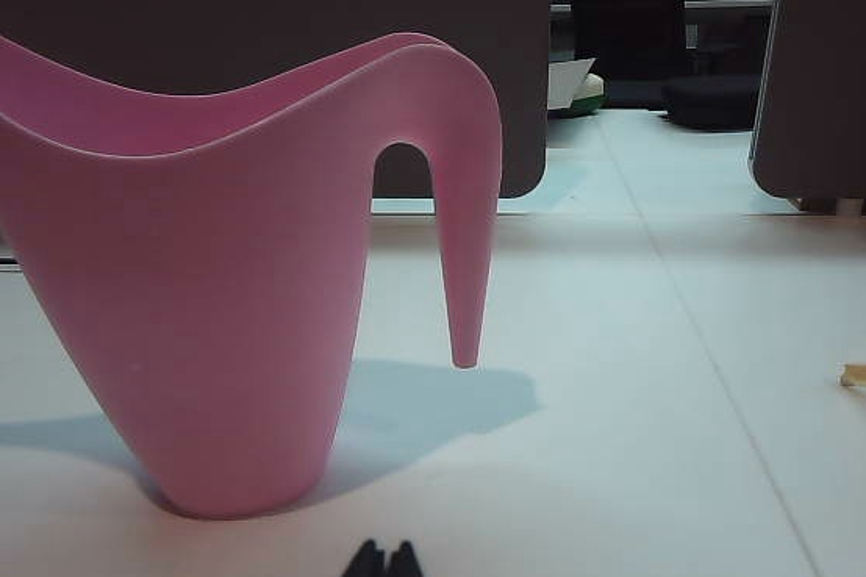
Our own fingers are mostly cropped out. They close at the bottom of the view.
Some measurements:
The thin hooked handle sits 12.7 inches from the camera.
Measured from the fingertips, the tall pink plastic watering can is 7.6 inches away.
